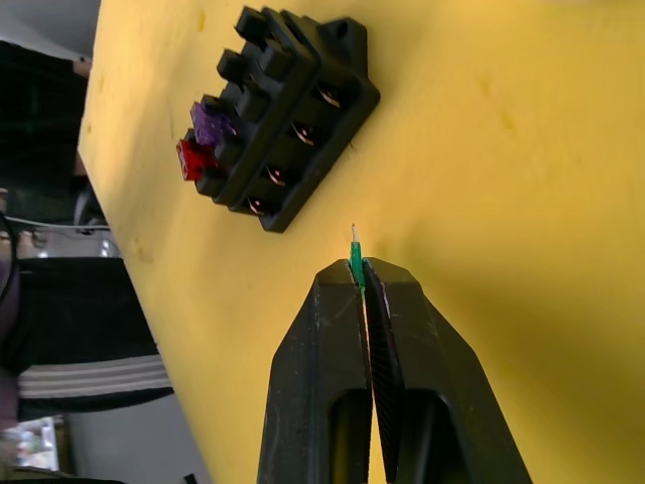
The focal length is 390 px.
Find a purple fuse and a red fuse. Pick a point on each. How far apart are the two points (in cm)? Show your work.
Purple fuse: pixel (212, 125), depth ≈ 14.7 cm
Red fuse: pixel (196, 156), depth ≈ 15.3 cm
Gap in the image plane ≈ 1.3 cm
Depth gap = 15.3 − 14.7 = 0.6 cm
Distance = √(gap in the image plane² + depth gap²) = √(1.3² + 0.6²) = 1.4 cm
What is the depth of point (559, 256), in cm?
8.8
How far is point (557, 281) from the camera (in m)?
0.09
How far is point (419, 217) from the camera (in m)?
0.12
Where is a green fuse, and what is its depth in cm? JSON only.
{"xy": [355, 252], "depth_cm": 10.8}
